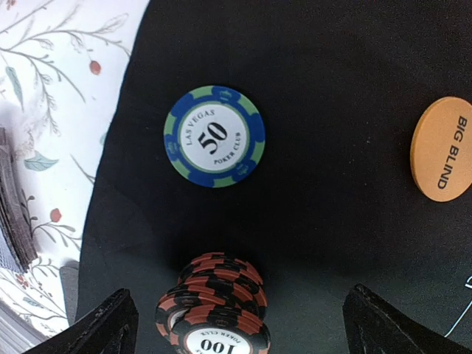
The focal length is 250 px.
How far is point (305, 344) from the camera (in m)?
0.119
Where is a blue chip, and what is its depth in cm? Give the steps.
Location: (214, 128)
Endpoints: (178, 100), (250, 172)
Apparent size = √((250 - 178)² + (172 - 100)²) = 102 px
Real size ≈ 3.9 cm
Depth = focal length × real size / apparent size = 250 × 3.9 / 102 = 9.6 cm
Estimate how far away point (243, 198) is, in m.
0.101
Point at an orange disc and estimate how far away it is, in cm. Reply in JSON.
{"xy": [441, 145], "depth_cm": 8.4}
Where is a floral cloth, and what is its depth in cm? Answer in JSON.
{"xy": [66, 48], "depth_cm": 9.3}
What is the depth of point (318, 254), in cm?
10.4
